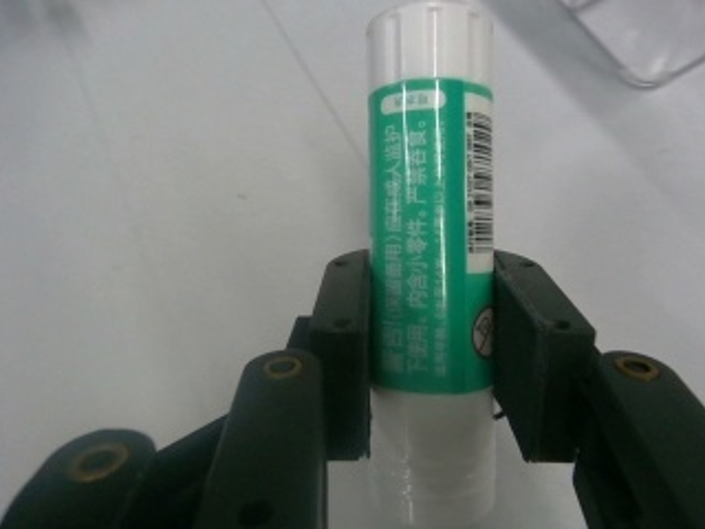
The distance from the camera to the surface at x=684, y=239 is 14.2 cm.
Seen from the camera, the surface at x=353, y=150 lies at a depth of 18.2 cm.
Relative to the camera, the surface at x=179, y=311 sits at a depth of 18.0 cm.
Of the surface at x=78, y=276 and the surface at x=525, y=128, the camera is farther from the surface at x=78, y=276.
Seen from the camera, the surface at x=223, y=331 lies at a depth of 17.3 cm.
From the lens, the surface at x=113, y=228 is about 19.9 cm away.
